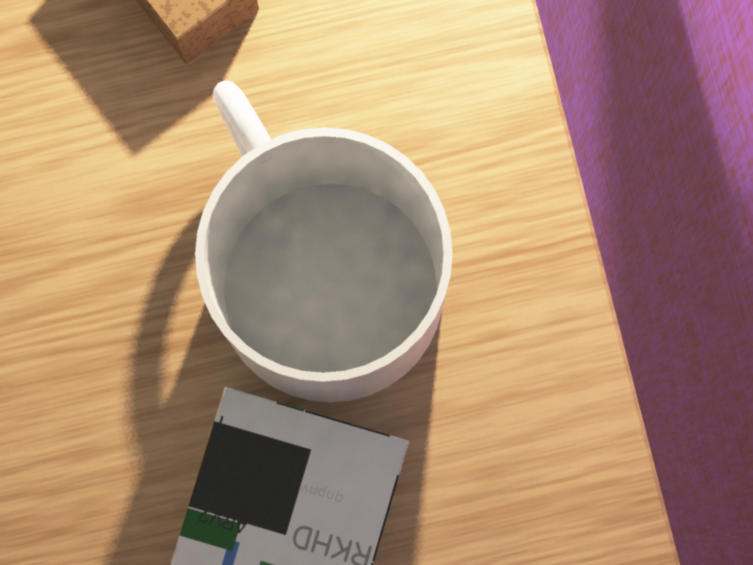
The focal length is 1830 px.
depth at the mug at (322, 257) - 73 centimetres
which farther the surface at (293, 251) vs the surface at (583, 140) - The surface at (583, 140)
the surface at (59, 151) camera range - 75 centimetres
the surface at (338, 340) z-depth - 73 centimetres
